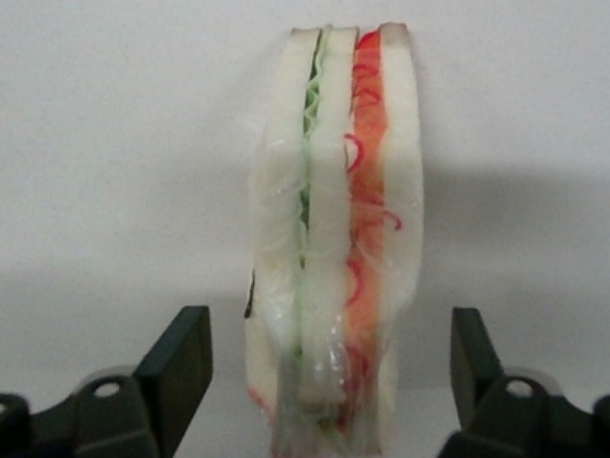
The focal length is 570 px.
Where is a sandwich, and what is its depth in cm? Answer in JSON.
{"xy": [336, 226], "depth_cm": 15.7}
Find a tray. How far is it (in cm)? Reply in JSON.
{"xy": [82, 53], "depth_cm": 21.7}
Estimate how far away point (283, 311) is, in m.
0.152
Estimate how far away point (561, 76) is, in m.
0.230
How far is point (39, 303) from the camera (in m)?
0.231
